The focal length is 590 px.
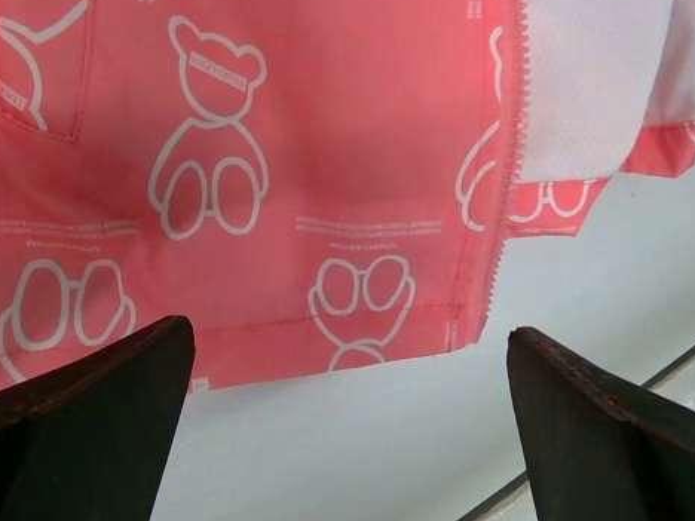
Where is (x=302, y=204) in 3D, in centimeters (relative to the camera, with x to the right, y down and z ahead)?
(-1.6, -2.0, 20.6)

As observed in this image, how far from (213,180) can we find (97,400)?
0.344 feet

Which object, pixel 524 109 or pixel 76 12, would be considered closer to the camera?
pixel 76 12

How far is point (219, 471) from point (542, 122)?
181 mm

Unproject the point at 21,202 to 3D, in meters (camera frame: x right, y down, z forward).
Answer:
(-0.090, -0.016, 0.164)

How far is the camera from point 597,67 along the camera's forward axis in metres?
0.20

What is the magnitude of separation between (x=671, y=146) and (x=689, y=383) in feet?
0.67

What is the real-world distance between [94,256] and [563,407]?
0.449ft

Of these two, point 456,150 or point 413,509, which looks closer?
point 456,150

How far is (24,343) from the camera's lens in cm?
15.9

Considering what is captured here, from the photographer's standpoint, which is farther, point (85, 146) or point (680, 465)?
point (85, 146)

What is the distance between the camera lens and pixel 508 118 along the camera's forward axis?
0.627 feet

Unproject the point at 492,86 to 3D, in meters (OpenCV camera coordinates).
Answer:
(0.047, -0.056, 0.186)

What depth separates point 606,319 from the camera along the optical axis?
0.33m

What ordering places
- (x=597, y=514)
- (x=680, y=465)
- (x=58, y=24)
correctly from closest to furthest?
(x=680, y=465), (x=597, y=514), (x=58, y=24)

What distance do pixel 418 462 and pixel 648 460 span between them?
22.8 cm

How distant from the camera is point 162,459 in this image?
0.440 feet

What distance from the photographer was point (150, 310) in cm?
19.0

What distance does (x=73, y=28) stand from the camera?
0.523ft

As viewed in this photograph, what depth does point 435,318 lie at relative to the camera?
22.4 centimetres

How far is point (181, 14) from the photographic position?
175 millimetres

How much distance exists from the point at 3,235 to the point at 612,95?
19.7cm

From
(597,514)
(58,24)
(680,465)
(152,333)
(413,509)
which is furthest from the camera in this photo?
(413,509)
